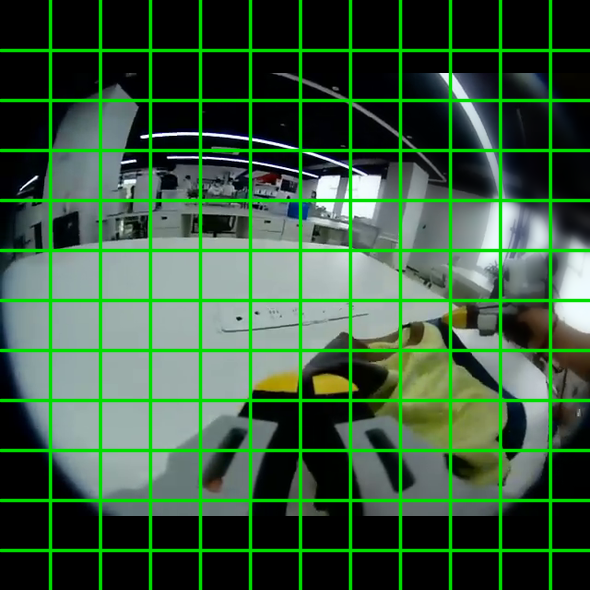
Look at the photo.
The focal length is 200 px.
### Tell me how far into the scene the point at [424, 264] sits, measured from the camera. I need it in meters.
4.281 m

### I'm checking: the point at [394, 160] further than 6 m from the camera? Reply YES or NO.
NO

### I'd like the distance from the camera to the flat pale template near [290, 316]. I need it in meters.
0.331 m

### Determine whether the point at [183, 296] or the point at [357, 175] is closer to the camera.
the point at [183, 296]

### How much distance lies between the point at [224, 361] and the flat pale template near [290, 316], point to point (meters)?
0.148 m

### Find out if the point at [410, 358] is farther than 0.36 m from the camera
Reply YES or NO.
NO

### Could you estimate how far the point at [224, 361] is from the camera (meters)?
0.210 m

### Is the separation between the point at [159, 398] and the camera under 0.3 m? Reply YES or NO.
YES

